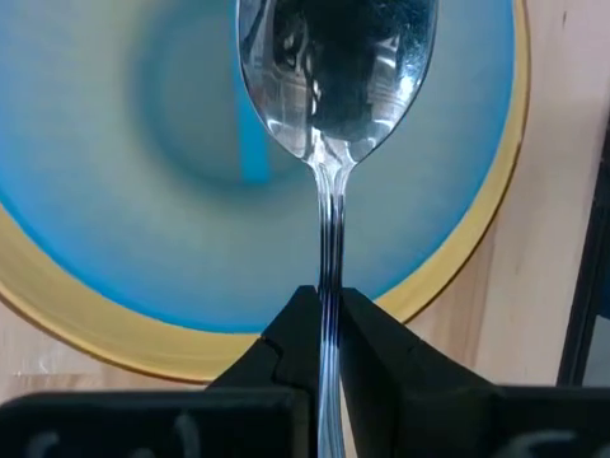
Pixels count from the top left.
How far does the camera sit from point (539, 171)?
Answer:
0.233m
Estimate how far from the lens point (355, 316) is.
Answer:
0.086m
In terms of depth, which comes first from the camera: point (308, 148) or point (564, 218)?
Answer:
point (308, 148)
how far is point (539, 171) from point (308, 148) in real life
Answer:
0.188m
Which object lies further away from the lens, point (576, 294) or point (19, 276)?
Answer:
point (576, 294)
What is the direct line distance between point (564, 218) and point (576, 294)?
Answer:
0.047m
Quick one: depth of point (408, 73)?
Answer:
0.093m
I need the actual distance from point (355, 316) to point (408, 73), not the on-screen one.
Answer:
0.055m
